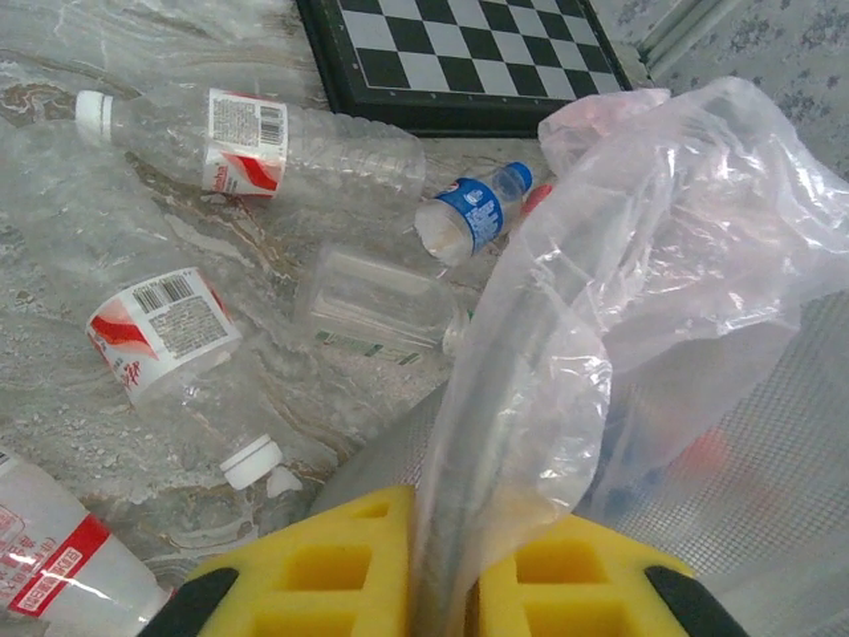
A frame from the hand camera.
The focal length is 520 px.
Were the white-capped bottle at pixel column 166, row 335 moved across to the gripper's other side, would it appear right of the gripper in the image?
Yes.
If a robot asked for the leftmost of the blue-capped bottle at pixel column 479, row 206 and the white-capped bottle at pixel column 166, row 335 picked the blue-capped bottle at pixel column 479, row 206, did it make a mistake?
Yes.
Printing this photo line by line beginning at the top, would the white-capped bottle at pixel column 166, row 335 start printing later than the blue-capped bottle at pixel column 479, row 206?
Yes.
